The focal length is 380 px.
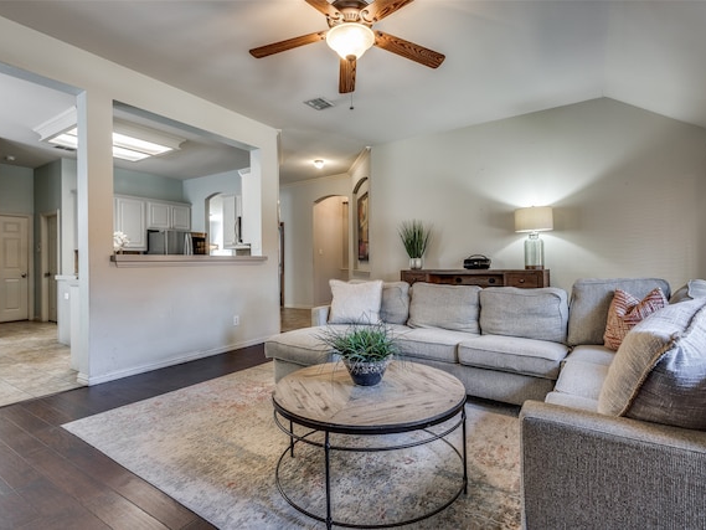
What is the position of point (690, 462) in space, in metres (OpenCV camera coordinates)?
(0.73, 0.43, 0.79)

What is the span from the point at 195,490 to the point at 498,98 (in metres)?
4.25

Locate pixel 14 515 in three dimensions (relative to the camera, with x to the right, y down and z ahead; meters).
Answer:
(-1.38, 1.02, 1.59)

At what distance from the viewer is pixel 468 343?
8.52ft

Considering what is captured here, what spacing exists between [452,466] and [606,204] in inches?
141

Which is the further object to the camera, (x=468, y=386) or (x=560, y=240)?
(x=560, y=240)

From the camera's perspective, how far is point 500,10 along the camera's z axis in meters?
2.56

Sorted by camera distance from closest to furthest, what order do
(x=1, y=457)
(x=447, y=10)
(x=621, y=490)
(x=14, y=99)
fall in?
(x=621, y=490), (x=1, y=457), (x=447, y=10), (x=14, y=99)

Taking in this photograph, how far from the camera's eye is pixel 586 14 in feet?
8.44

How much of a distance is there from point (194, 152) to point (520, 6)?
16.1 ft

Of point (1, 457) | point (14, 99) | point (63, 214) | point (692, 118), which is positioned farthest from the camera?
point (63, 214)

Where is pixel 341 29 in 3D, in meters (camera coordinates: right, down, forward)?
(-0.06, -1.43, 2.30)

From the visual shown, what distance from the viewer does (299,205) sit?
26.7 ft

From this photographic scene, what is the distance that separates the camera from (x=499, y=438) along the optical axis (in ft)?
6.85

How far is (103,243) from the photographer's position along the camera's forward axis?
3.30 metres

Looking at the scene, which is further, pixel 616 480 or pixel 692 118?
pixel 692 118

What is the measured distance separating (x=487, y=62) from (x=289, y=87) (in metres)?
1.85

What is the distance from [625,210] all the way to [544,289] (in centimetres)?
201

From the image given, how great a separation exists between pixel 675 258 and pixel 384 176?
3.62 metres

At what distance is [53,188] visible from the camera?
6612 millimetres

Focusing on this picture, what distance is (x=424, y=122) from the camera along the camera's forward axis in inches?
186

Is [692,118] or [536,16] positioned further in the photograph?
[692,118]

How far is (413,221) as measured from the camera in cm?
535
